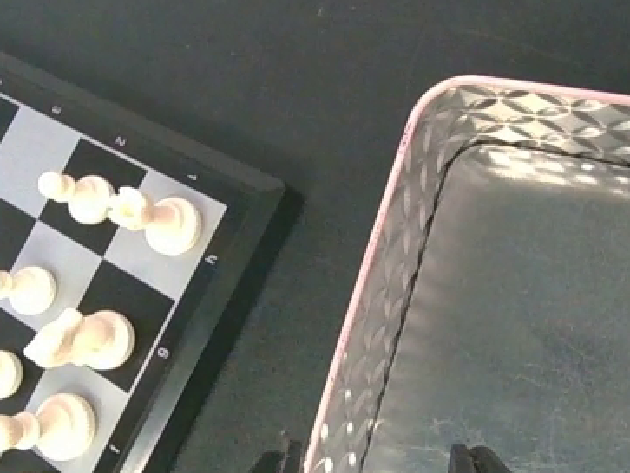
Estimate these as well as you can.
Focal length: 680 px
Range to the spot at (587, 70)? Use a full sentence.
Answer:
From the lens, the spot at (587, 70) is about 0.193 m away.
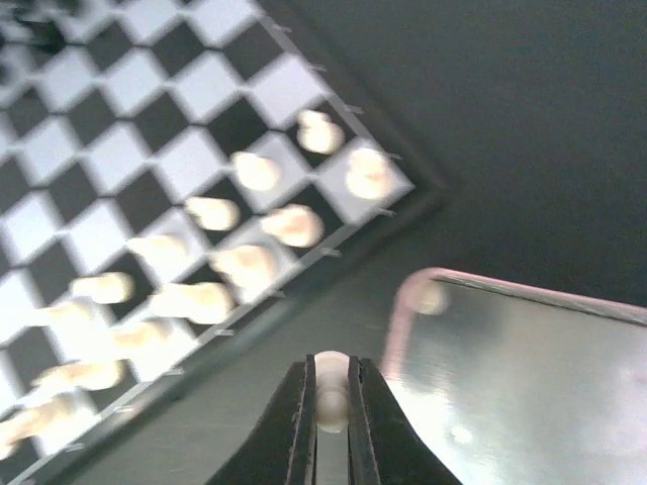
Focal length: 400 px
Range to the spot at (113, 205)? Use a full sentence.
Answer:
From the lens, the spot at (113, 205) is about 0.211 m away.
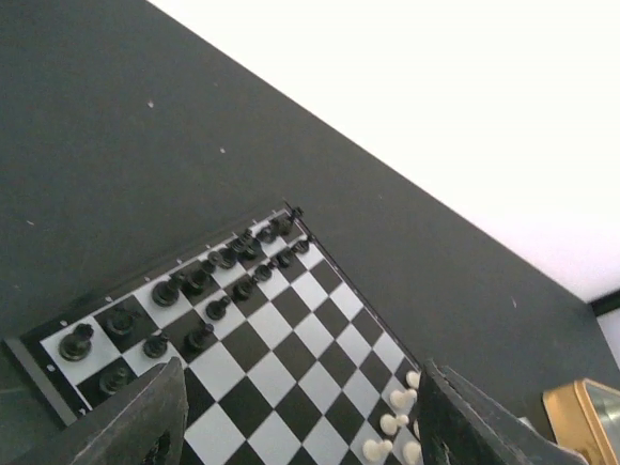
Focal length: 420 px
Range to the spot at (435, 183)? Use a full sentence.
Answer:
From the lens, the spot at (435, 183) is about 0.734 m away.
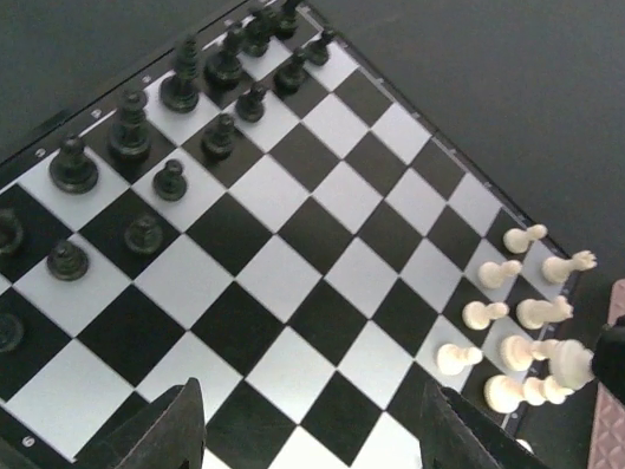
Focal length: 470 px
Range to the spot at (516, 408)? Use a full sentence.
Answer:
From the lens, the spot at (516, 408) is about 0.250 m away.
